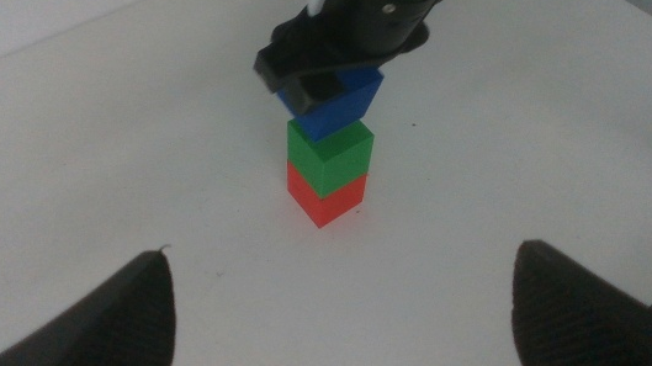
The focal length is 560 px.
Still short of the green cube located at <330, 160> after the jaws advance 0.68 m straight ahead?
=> nope
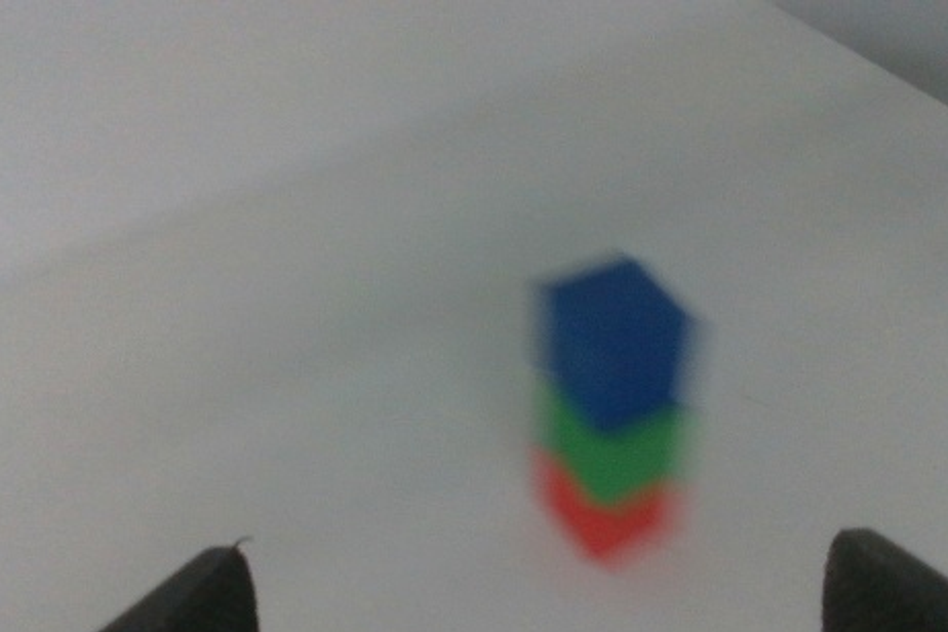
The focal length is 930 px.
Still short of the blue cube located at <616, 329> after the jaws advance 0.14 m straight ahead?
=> yep
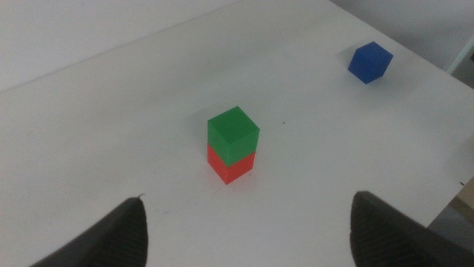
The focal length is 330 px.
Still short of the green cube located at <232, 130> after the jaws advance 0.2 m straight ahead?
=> yep
